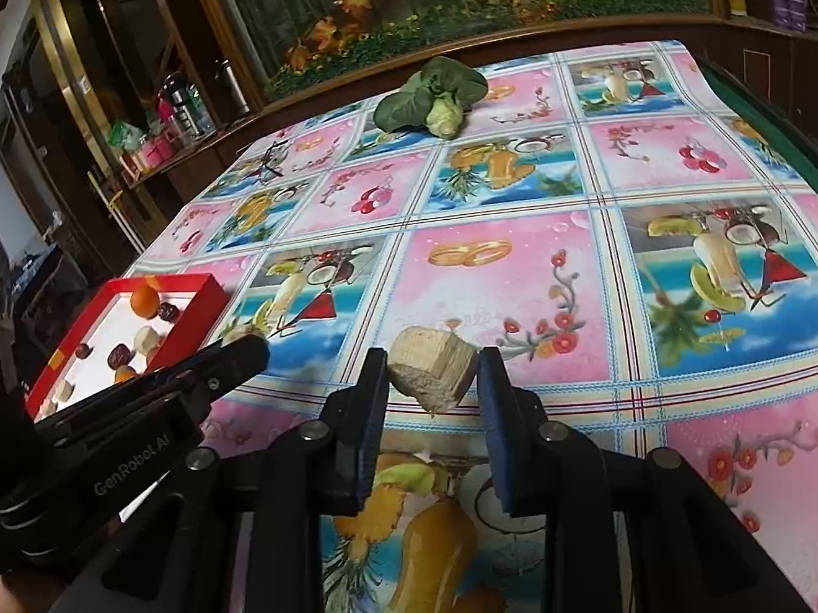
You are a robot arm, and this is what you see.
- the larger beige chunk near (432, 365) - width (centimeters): 3
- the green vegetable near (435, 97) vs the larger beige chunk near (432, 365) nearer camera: larger beige chunk
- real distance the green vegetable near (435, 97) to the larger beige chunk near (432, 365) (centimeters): 34
